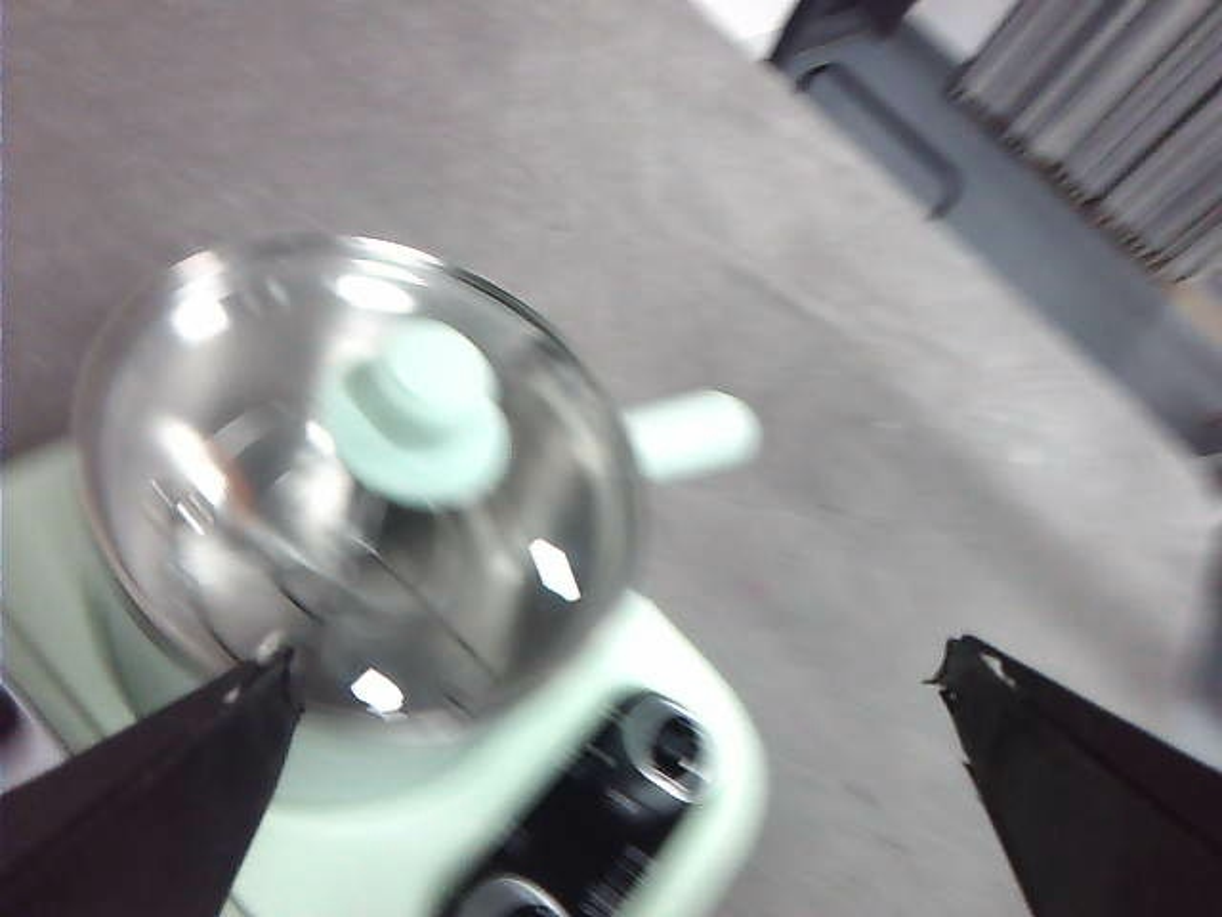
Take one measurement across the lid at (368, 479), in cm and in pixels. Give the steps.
True span ≈ 15.5 cm
Endpoints: (81, 388), (631, 562)
Span in the image = sqrt((631 - 81)^2 + (562 - 388)^2) = 577 px
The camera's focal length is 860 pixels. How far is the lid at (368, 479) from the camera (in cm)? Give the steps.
Depth = focal length * true span / span in the image = 860 * 15.5 / 577 = 23.1 cm
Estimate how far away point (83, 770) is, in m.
0.088
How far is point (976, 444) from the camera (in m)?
0.628
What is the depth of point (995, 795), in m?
0.107
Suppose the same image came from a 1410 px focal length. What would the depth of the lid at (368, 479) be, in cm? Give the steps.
Depth = focal length * true span / span in the image = 1410 * 15.5 / 577 = 37.9 cm
